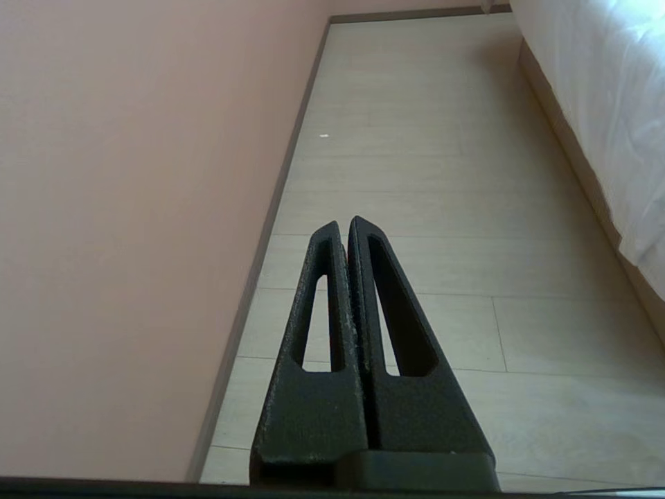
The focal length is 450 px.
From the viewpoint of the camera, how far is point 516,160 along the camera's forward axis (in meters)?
1.422

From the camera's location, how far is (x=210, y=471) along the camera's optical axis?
0.802m

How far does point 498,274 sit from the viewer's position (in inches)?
43.11

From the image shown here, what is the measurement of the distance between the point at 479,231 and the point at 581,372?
43.0 cm

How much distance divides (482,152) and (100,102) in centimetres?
121.4

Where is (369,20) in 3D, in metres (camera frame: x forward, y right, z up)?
(2.392, 0.187, 1.191)

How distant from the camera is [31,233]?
40.0 cm

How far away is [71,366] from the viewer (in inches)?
17.96

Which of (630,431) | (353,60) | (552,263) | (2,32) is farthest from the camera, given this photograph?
(353,60)

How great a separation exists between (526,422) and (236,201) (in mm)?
716

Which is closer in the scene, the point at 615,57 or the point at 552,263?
the point at 615,57

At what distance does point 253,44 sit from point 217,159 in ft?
1.253

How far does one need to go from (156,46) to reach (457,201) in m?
0.912

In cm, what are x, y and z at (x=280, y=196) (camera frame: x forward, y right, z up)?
(136.9, -15.9, 15.8)

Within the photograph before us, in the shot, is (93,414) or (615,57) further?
(615,57)

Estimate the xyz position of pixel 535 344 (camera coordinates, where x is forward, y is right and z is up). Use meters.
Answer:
(0.953, 0.414, -0.195)

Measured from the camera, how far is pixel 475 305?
40.69 inches

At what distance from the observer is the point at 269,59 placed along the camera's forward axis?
1.222 m

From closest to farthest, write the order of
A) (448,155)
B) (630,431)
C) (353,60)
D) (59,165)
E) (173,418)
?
(59,165) < (173,418) < (630,431) < (448,155) < (353,60)

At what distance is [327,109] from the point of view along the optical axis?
1.737m

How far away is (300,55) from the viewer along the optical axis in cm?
165.1

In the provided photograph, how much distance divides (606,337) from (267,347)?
70.3cm
